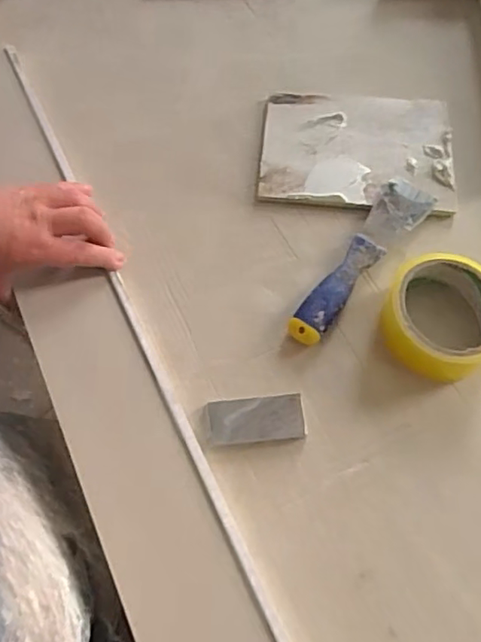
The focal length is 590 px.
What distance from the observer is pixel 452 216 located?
552mm

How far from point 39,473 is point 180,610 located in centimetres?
17.1

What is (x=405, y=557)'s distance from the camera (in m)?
0.45

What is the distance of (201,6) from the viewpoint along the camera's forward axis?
0.69m

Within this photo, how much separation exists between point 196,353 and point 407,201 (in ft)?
0.80

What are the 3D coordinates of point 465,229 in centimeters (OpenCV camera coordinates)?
(20.9, -8.7, 55.1)

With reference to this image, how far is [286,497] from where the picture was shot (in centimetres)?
46.6

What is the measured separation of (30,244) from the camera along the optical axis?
19.13 inches

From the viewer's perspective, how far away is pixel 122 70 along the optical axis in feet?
2.14

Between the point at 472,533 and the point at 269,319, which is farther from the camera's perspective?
the point at 269,319

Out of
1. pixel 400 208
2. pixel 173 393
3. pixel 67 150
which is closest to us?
pixel 173 393

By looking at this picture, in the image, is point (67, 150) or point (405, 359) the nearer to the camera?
point (405, 359)

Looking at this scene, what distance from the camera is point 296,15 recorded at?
26.40 inches

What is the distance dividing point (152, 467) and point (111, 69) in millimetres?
455

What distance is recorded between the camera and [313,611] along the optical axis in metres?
0.44

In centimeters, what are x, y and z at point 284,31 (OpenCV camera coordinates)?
(5.1, -34.1, 65.9)

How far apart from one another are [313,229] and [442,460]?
22.8cm

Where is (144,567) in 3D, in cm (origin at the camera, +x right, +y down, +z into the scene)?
(-7.0, 17.5, 44.4)

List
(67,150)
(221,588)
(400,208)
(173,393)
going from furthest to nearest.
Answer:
(67,150)
(400,208)
(173,393)
(221,588)

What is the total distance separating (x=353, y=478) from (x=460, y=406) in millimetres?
105

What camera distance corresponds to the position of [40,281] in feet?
1.71

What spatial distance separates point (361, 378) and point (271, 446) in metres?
0.10

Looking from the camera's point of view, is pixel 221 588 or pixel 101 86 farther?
pixel 101 86
